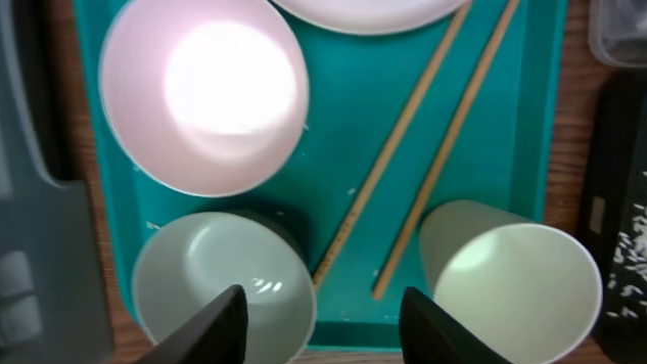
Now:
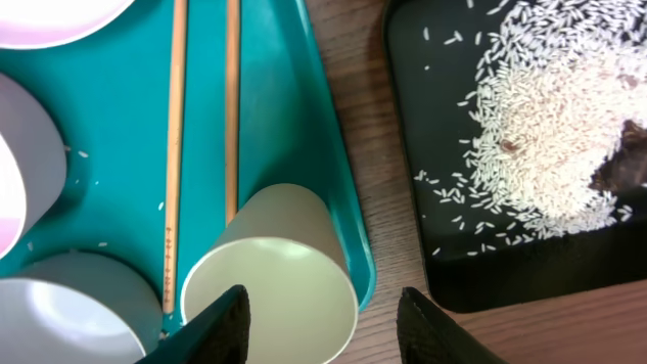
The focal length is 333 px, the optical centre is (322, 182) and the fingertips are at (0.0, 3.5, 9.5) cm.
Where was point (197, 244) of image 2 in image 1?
[370, 237]
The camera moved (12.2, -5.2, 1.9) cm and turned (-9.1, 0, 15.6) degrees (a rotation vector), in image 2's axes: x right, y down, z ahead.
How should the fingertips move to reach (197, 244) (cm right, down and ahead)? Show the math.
Same point in image 1: (370, 237)
Lens distortion: small
Without the rotation = (370, 237) rotated by (9.1, 0, -15.6) degrees = (375, 170)
Shift in x = 375 - 197 = 178 px
Pixels from centre = 375 - 322 = 53 px
Depth = (focal length * move right - pixels from centre * move ahead) / shift = (333 * 12.2 - 53 * 1.9) / 178 = (4062.6 - 100.7) / 178 = 3961.9 / 178 = 22.3 cm
Right of the camera = (x - centre x) * depth / focal length = (197 - 322) * 22.3 / 333 = -8.4 cm
Down from the camera = (y - centre y) * depth / focal length = (244 - 182) * 22.3 / 333 = 4.2 cm
From the fingertips = (right, down, depth) - fingertips = (-8.4, 4.2, 22.3) - (0.0, 3.5, 9.5) = (-8.4, 0.7, 12.8) cm
Between the fingers? no
